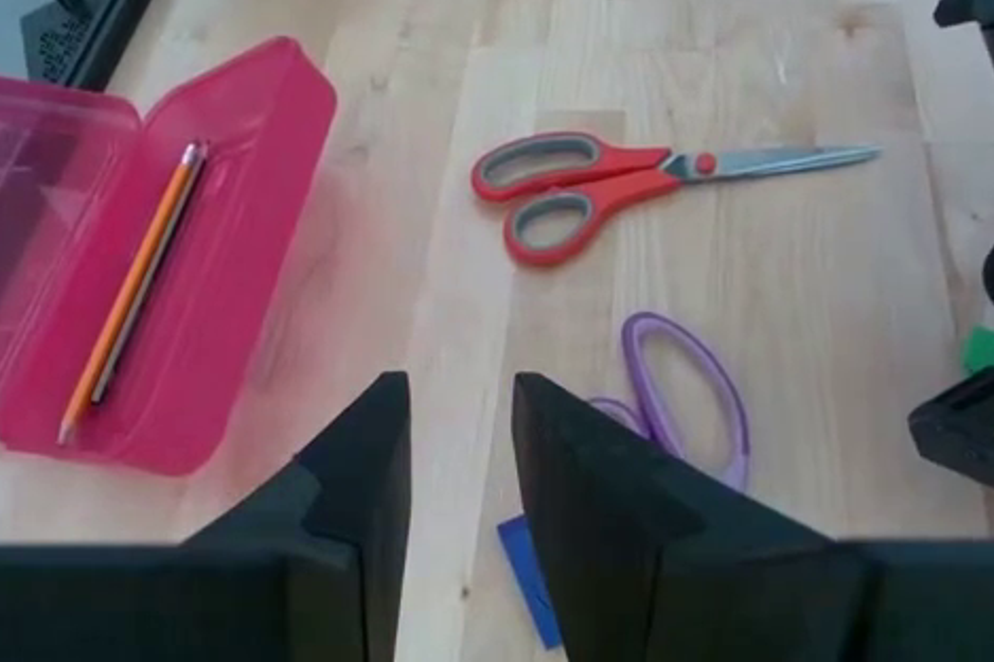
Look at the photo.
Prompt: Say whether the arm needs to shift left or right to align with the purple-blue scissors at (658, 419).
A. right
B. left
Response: A

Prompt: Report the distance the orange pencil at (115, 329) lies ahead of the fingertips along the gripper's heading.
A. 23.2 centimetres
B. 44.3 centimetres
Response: A

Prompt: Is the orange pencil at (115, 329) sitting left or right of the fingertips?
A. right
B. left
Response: B

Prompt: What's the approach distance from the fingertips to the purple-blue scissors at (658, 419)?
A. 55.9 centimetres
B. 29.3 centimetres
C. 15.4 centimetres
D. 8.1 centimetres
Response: C

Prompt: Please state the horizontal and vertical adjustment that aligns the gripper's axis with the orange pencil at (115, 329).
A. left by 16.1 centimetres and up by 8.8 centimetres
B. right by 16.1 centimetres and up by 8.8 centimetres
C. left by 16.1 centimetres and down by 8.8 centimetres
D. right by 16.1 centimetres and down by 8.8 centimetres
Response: C

